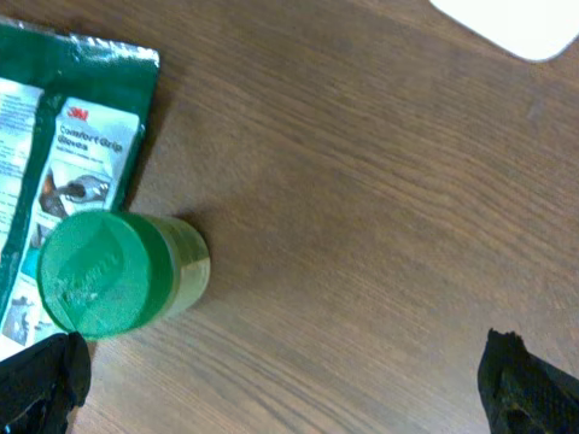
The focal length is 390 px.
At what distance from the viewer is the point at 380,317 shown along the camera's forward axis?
0.815 ft

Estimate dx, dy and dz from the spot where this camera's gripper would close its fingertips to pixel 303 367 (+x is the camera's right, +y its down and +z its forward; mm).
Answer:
(13, 63, 159)

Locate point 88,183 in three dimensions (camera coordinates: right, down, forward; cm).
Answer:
(-14.1, -2.3, 26.8)

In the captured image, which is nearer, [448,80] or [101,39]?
[448,80]

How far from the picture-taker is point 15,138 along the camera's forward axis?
0.285m

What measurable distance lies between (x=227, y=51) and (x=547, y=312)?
0.867 ft

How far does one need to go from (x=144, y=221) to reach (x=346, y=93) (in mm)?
153

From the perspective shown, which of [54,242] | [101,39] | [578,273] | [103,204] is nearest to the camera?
[54,242]

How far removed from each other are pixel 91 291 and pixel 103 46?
7.31 inches

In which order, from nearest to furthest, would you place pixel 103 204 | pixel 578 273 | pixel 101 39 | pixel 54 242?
pixel 54 242, pixel 578 273, pixel 103 204, pixel 101 39

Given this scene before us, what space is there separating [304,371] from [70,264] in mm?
155

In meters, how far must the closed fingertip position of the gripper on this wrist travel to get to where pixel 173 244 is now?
0.131

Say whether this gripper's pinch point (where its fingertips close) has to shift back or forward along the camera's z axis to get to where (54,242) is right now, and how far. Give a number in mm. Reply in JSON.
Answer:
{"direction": "forward", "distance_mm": 99}

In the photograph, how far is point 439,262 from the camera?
9.63 inches

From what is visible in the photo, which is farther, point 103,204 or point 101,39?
point 101,39

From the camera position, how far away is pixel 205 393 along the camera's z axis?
264 millimetres

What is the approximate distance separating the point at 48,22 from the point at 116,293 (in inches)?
9.85

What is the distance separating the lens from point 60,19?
0.301 m

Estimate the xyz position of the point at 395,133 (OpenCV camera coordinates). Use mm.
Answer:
(67, -54, 254)

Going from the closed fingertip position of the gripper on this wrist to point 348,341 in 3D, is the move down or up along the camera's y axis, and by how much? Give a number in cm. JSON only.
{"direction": "down", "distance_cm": 4.5}

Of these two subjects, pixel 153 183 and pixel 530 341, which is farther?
pixel 153 183

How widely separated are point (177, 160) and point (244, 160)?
4.9 centimetres

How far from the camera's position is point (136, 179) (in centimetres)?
28.1

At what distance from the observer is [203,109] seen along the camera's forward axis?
276mm

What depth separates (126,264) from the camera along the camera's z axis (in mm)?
187

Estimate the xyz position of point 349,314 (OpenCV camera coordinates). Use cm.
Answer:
(3.8, 6.2, 25.2)

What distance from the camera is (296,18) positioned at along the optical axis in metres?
0.269
